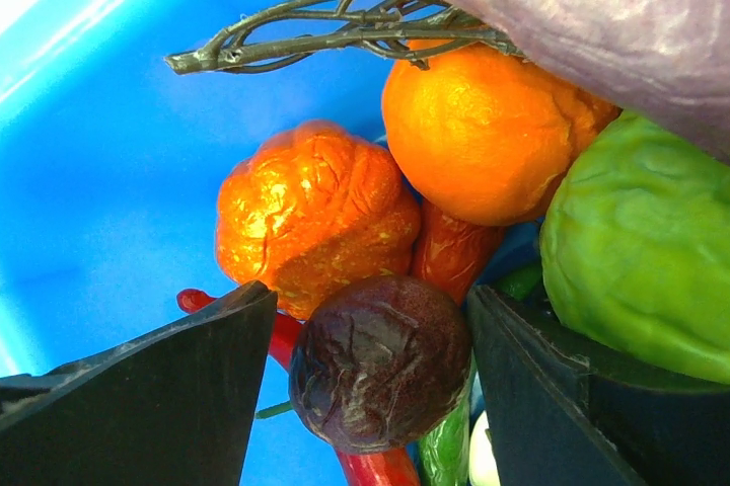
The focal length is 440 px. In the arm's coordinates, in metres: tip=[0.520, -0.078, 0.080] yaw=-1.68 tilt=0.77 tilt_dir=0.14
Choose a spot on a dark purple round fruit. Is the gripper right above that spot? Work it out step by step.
Dark purple round fruit: at (380, 358)
Where the gripper would land: (369, 294)
Gap right in the picture ≈ 0.009 m
Gap up in the picture ≈ -0.012 m
Picture right, in the arm's axes = (cos(yaw), sin(yaw)) = (cos(-1.68), sin(-1.68)) = (-0.109, -0.994)
Picture up, in the arm's axes = (-sin(yaw), cos(yaw)) = (0.994, -0.109)
Move = gap right × picture right + gap up × picture up = 0.009 × (-0.109, -0.994) + (-0.012) × (0.994, -0.109) = (-0.013, -0.008) m
Goal = tip + move = (0.520, -0.078) + (-0.013, -0.008) = (0.507, -0.086) m
Length of the move = √((-0.013)² + (-0.008)²) = 0.015 m
Lined up (within 0.02 m)? 0.015 < 0.02, so yes
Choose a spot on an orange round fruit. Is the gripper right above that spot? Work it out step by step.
Orange round fruit: at (488, 133)
Where the gripper would land: (369, 294)
Gap right in the picture ≈ 0.037 m
Gap up in the picture ≈ 0.050 m
Picture right, in the arm's axes = (cos(yaw), sin(yaw)) = (cos(-1.68), sin(-1.68)) = (-0.109, -0.994)
Picture up, in the arm's axes = (-sin(yaw), cos(yaw)) = (0.994, -0.109)
Move = gap right × picture right + gap up × picture up = 0.037 × (-0.109, -0.994) + 0.050 × (0.994, -0.109) = (0.046, -0.042) m
Goal = tip + move = (0.520, -0.078) + (0.046, -0.042) = (0.566, -0.120) m
Length of the move = √(0.046² + (-0.042)²) = 0.062 m
Lined up (within 0.02 m)? 0.062 ≥ 0.02, so no
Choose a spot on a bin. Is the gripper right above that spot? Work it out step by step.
Bin: at (72, 152)
Where the gripper would land: (369, 294)
Gap right in the picture ≈ -0.073 m
Gap up in the picture ≈ 0.046 m
Picture right, in the arm's axes = (cos(yaw), sin(yaw)) = (cos(-1.68), sin(-1.68)) = (-0.109, -0.994)
Picture up, in the arm's axes = (-sin(yaw), cos(yaw)) = (0.994, -0.109)
Move = gap right × picture right + gap up × picture up = -0.073 × (-0.109, -0.994) + 0.046 × (0.994, -0.109) = (0.054, 0.068) m
Goal = tip + move = (0.520, -0.078) + (0.054, 0.068) = (0.574, -0.010) m
Length of the move = √(0.054² + 0.068²) = 0.087 m
Lined up (within 0.02 m)? 0.087 ≥ 0.02, so no
